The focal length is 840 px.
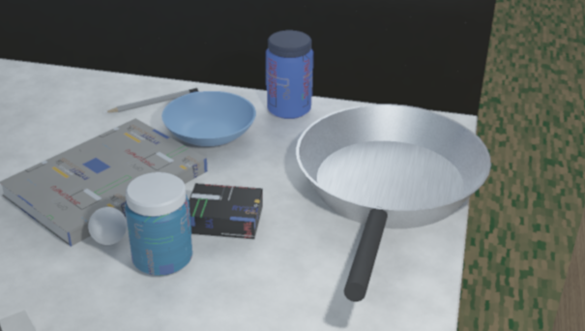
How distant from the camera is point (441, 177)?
42.08 inches

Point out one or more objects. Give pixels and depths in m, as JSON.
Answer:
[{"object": "pencil", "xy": [151, 101], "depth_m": 1.219}, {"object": "book", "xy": [97, 177], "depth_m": 1.033}, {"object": "ball", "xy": [107, 225], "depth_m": 0.931}, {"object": "jar", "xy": [159, 224], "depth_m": 0.867}]

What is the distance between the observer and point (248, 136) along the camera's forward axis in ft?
3.784

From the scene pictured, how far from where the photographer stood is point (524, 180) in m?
2.292

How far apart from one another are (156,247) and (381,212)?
253 millimetres

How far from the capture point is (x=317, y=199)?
1033 mm

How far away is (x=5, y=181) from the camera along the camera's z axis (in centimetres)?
102.4

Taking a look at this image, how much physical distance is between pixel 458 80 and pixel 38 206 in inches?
33.05

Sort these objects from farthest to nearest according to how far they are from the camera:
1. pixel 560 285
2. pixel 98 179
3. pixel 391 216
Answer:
pixel 560 285 > pixel 98 179 > pixel 391 216

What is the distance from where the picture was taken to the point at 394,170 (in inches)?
42.54

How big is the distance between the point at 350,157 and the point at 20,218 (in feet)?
1.384

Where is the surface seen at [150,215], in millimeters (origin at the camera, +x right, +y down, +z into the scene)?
(-147, 52, 864)

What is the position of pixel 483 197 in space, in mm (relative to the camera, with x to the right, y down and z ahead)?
(509, 86, 2223)

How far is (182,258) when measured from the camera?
0.908 metres

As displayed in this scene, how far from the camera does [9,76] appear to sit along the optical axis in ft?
4.237

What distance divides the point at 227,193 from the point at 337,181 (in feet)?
0.490

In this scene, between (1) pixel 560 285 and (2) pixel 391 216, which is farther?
(1) pixel 560 285
